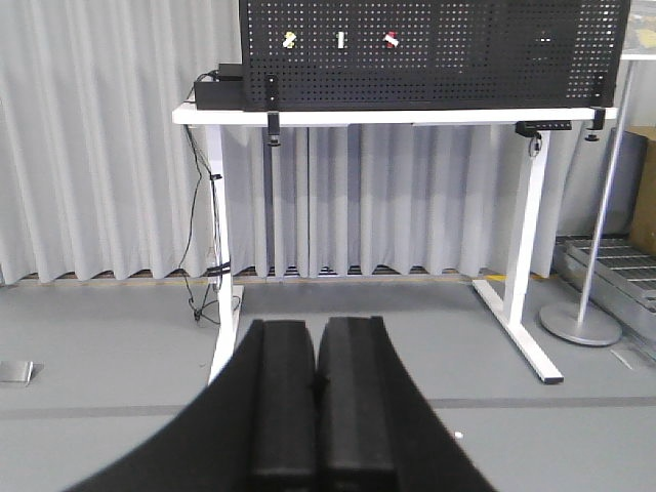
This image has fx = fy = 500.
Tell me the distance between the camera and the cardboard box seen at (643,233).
Roughly 2072 mm from the viewpoint.

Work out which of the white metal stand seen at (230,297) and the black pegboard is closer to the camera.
The black pegboard is in front.

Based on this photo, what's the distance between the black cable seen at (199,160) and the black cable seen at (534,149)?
Straight line: 1244 mm.

